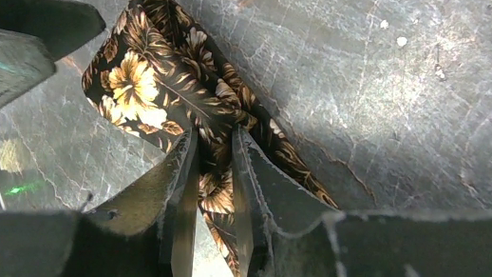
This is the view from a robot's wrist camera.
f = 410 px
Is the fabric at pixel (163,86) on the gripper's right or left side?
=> To bring the tool in line with the fabric at pixel (163,86), nudge it left.
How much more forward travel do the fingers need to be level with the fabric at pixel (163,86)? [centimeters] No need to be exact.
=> In the gripper's forward direction, the gap from the tips to the fabric at pixel (163,86) measures 1 cm.
